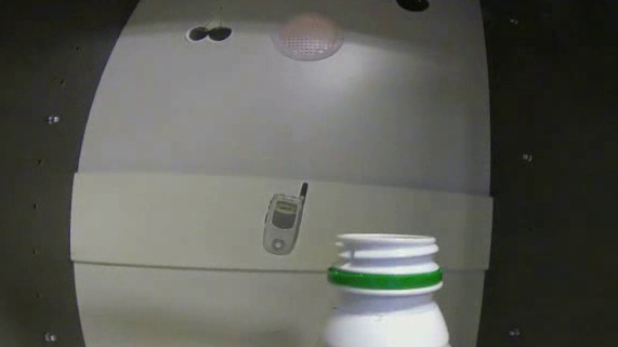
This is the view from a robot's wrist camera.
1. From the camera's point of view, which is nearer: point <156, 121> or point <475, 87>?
point <156, 121>
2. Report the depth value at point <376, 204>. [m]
0.255 metres
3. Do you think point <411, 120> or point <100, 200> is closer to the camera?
point <100, 200>
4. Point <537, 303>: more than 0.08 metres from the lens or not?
yep
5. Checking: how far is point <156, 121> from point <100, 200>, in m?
0.080 metres
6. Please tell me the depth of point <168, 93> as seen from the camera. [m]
0.257 metres
